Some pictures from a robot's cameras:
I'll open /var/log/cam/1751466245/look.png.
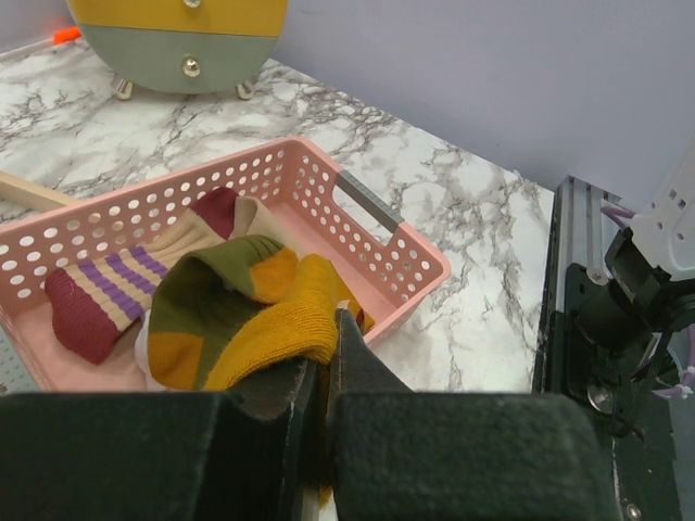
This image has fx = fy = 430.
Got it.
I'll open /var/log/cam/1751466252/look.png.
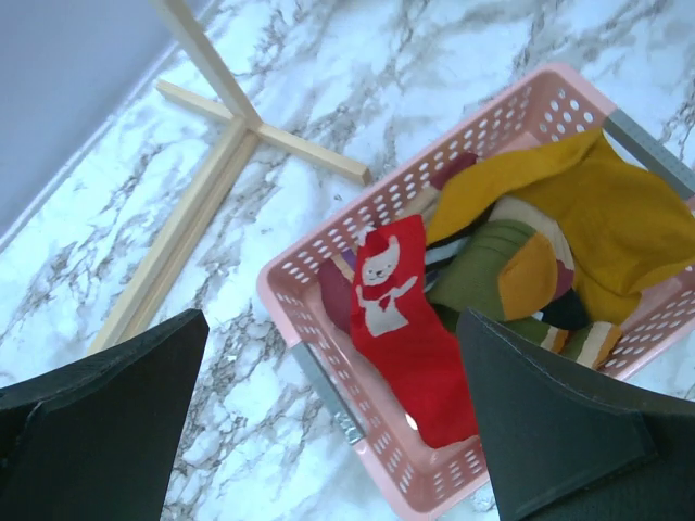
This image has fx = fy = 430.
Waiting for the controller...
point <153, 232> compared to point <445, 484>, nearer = Point <445, 484>
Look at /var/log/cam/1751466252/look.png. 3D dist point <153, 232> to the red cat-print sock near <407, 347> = 11.9 inches
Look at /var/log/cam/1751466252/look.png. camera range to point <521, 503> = 3.8 inches
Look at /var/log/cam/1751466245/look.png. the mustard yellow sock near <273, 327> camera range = 3.8 inches
